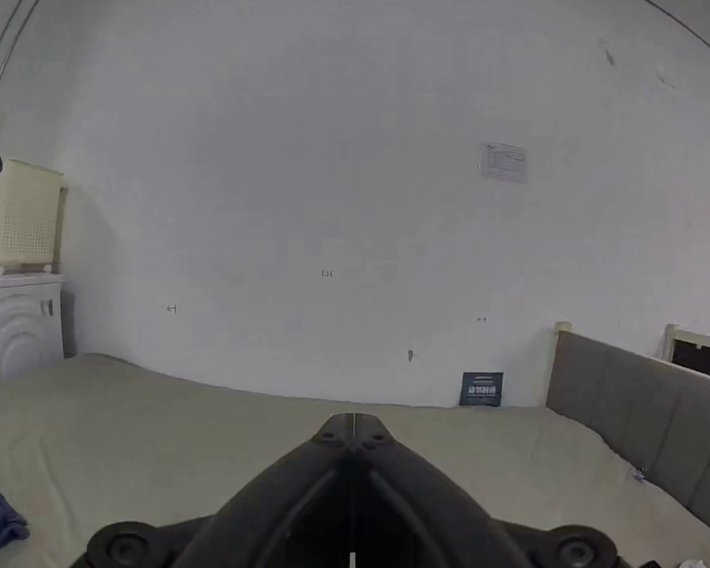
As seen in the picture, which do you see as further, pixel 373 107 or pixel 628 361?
pixel 373 107

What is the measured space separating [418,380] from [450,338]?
200mm

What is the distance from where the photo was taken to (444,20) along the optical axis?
1.15m

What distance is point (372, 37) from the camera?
3.811 ft

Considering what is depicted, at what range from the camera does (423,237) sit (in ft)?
3.91

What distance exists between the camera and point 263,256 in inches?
47.60

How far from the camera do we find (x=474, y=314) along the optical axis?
119.8 cm

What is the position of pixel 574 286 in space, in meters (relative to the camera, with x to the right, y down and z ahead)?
(0.925, 0.013, 1.184)

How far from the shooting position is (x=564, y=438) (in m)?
0.80

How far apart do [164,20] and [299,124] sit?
3.684 ft

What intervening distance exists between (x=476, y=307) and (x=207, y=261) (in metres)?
1.07

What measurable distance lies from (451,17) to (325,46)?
617 millimetres

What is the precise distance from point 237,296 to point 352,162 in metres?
0.68

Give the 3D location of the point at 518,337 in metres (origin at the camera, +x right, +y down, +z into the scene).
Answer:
(0.655, 0.216, 1.196)

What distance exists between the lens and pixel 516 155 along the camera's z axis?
1171mm

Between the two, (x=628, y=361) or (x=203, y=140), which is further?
(x=203, y=140)

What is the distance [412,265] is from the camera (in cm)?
119.7

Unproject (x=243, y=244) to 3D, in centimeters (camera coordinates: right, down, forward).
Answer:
(-43.1, -15.3, 120.9)

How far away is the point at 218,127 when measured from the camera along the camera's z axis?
1198 millimetres

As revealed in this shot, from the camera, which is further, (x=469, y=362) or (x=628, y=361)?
(x=469, y=362)

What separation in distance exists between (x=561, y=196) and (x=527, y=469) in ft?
3.52
